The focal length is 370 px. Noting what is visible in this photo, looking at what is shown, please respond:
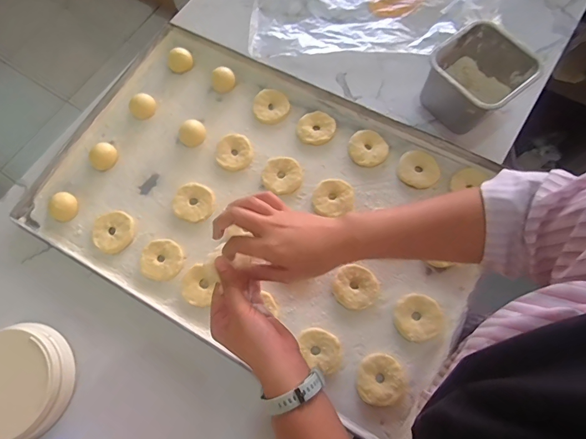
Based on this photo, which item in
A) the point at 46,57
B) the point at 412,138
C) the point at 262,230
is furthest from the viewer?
the point at 46,57

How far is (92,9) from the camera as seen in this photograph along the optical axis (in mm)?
1684

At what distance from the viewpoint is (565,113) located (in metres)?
1.091

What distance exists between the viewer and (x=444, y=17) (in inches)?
25.15

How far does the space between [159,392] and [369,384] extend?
10.37 inches

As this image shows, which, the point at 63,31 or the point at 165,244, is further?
the point at 63,31

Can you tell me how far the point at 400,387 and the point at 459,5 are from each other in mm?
603

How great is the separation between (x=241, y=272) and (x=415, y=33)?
51.5 cm

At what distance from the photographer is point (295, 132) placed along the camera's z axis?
0.568 m

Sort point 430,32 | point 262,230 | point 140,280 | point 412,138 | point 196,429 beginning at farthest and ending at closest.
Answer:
point 430,32, point 412,138, point 140,280, point 196,429, point 262,230

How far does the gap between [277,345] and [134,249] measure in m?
0.272

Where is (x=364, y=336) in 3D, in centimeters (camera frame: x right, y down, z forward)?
(9.0, 14.9, 47.7)

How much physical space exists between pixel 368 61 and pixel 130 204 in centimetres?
44.8

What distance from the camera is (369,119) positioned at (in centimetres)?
57.5

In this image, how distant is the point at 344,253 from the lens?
0.383 m

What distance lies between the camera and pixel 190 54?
23.74 inches

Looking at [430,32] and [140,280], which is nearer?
[140,280]

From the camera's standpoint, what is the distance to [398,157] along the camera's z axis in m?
0.553

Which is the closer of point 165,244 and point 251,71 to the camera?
point 165,244

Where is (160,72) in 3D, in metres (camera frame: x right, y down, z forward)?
(-0.223, -0.246, 0.601)

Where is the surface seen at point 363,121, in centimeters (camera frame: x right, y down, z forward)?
(10.8, -15.3, 57.9)

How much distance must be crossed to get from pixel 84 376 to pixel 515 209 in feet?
1.730

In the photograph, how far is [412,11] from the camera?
2.107 feet
